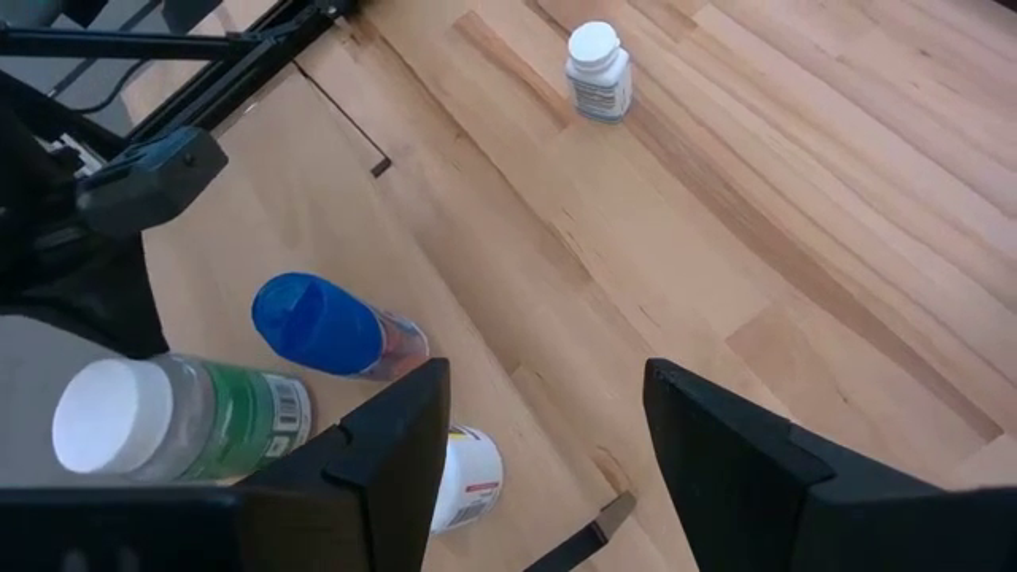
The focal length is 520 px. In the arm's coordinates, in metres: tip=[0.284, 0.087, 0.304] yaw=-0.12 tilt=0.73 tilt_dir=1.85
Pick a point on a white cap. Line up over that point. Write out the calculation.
White cap: at (115, 410)
Spot straight below the gripper: (655, 430)
Gap right in the image ~ -0.209 m
Gap up in the image ~ 0.000 m
Image right, in the arm's axes = (cos(yaw), sin(yaw)) = (cos(-0.12), sin(-0.12)) = (0.993, -0.120)
Image up, in the arm's axes = (-sin(yaw), cos(yaw)) = (0.120, 0.993)
Move = gap right * image right + gap up * image up = -0.209 * (0.993, -0.120) + 0.000 * (0.120, 0.993) = (-0.208, 0.025) m
New position = tip + move = (0.284, 0.087) + (-0.208, 0.025) = (0.076, 0.112) m
Length of the move = sqrt((-0.208)**2 + 0.025**2) = 0.209 m
Already lined up (within 0.02 m)? 0.209 >= 0.02, so no
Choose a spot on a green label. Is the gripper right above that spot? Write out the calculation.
Green label: at (262, 402)
Spot straight below the gripper: (655, 430)
Gap right in the image ~ -0.198 m
Gap up in the image ~ 0.009 m
Image right, in the arm's axes = (cos(yaw), sin(yaw)) = (cos(-0.12), sin(-0.12)) = (0.993, -0.120)
Image up, in the arm's axes = (-sin(yaw), cos(yaw)) = (0.120, 0.993)
Move = gap right * image right + gap up * image up = -0.198 * (0.993, -0.120) + 0.009 * (0.120, 0.993) = (-0.196, 0.033) m
New position = tip + move = (0.284, 0.087) + (-0.196, 0.033) = (0.088, 0.120) m
Length of the move = sqrt((-0.196)**2 + 0.033**2) = 0.199 m
Lined up (within 0.02 m)? 0.199 >= 0.02, so no
